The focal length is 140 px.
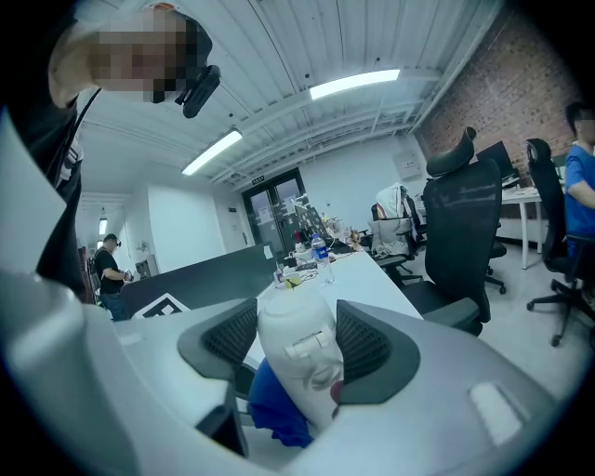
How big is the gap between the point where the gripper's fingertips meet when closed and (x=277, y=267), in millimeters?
824

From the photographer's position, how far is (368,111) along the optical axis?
1875 mm

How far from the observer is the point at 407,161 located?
8.340 ft

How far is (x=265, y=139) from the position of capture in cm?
241.0

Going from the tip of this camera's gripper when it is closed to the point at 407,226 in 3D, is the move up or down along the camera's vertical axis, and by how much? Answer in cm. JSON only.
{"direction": "up", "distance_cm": 12.8}

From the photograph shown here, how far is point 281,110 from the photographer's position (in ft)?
5.241

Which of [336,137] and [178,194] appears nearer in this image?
[178,194]

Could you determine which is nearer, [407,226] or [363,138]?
[407,226]

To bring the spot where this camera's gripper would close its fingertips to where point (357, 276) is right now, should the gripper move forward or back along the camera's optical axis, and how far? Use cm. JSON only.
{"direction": "forward", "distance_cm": 46.6}

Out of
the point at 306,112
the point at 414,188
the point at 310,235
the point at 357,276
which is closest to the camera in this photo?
the point at 357,276

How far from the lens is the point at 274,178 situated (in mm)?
3864

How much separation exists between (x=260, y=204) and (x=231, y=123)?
251.8 cm

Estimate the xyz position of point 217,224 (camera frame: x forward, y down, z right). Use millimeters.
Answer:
(2937, -197, -1792)

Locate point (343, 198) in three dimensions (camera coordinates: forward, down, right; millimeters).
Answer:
(3212, -825, 1104)

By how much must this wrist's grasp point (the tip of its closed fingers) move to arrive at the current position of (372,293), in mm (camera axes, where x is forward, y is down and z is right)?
(304, 143, 254)

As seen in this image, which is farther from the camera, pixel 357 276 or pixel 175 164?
pixel 175 164

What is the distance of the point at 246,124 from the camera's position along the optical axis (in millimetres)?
1777

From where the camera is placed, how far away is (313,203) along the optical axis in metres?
3.484

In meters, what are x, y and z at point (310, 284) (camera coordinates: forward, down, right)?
(0.654, 0.243, 0.063)

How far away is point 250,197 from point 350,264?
4.066 metres

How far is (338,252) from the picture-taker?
1.048 meters

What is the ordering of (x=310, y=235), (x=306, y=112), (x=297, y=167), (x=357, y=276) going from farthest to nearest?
(x=297, y=167)
(x=306, y=112)
(x=310, y=235)
(x=357, y=276)

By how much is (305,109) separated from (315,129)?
1.600 ft

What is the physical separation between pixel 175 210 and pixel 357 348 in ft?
9.609

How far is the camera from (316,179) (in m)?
3.392

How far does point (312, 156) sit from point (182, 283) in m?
3.681

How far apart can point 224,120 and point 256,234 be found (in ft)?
10.272
